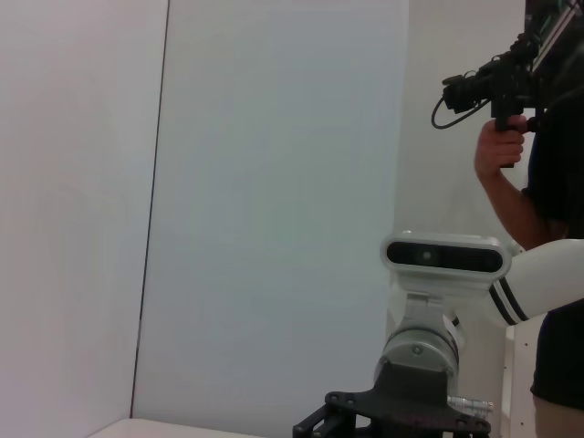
depth of pixel (420, 117) (inches): 59.3
far object pixel (513, 336) vs pixel (37, 199): pixel (513, 336)
farther of pixel (129, 245) and pixel (436, 39): pixel (436, 39)
pixel (129, 245) → pixel (513, 336) length (inches): 45.1
pixel (364, 354) depth value (inches): 32.2
pixel (197, 361) to pixel (37, 199) straight line (inches): 14.5
